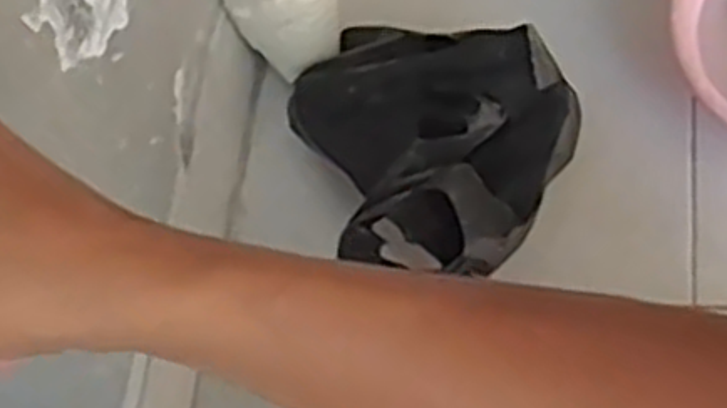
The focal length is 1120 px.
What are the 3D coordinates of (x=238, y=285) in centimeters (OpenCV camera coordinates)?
(-3.7, 2.4, 34.6)

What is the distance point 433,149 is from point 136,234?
1.738 feet

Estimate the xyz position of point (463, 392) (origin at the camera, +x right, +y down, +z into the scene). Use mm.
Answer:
(32, 59, 353)

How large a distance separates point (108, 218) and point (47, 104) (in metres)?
0.364

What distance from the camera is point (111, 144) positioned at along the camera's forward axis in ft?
2.558

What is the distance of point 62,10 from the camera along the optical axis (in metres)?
0.717

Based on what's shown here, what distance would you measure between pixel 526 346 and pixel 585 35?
711 mm

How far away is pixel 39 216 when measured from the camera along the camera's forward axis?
1.122ft

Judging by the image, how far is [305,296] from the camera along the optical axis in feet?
1.144

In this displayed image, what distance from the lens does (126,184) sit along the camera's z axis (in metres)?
0.791

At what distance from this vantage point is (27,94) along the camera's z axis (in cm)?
67.6

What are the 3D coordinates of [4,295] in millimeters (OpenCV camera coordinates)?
(-103, 26, 336)

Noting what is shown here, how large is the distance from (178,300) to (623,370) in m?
0.141

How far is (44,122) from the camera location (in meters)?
0.685

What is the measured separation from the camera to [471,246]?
84.1 cm

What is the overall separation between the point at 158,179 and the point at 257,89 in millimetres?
234

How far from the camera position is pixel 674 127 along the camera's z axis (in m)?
0.998
